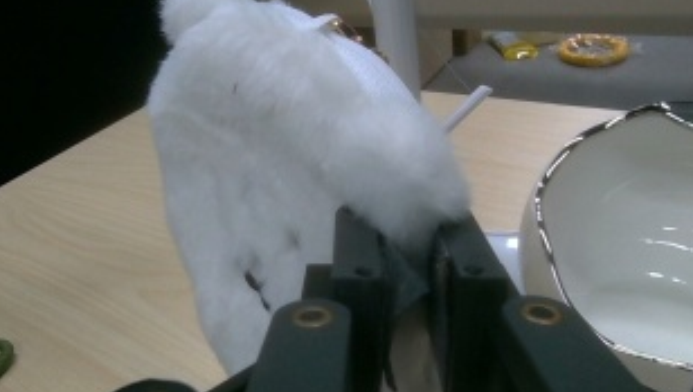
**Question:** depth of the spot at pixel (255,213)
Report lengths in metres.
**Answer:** 0.128 m.

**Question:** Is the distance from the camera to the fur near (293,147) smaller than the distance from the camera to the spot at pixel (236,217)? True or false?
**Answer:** True.

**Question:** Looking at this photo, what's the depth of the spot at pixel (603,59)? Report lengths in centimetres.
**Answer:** 197.2 cm.

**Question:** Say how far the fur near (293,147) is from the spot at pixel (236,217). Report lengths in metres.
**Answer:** 0.039 m.

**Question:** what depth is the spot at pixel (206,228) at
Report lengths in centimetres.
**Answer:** 14.1 cm.

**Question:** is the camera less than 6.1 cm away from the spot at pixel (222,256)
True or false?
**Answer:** False.

